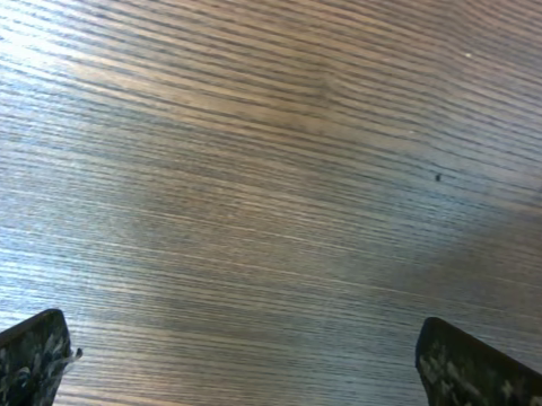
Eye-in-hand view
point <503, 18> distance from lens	136 millimeters
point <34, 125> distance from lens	118 millimeters
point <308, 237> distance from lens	146 millimeters
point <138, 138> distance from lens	125 millimeters
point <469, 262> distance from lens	162 millimeters
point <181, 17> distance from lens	117 millimeters
